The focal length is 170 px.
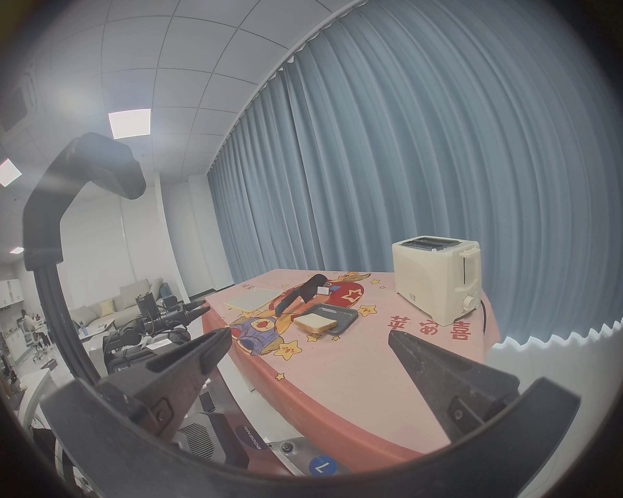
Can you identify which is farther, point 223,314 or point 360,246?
point 360,246

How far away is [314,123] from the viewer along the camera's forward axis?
123.6 centimetres

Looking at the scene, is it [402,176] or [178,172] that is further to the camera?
[178,172]

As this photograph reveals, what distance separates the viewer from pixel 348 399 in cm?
20.2

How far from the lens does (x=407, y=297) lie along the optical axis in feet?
1.387

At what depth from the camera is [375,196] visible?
110.2 centimetres

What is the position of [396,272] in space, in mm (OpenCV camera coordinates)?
(254, 71, 469)

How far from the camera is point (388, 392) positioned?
193 millimetres

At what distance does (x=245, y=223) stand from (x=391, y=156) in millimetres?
2296

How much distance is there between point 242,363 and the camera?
388mm

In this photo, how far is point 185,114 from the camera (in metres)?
1.517

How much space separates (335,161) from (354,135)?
267 millimetres

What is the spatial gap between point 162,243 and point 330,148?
3.889m

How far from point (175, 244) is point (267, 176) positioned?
9.631 feet

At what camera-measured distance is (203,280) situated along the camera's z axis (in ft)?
11.614

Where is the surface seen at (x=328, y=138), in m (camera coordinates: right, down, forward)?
(0.142, -0.918, 1.243)

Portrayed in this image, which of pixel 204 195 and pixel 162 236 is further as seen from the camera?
pixel 204 195
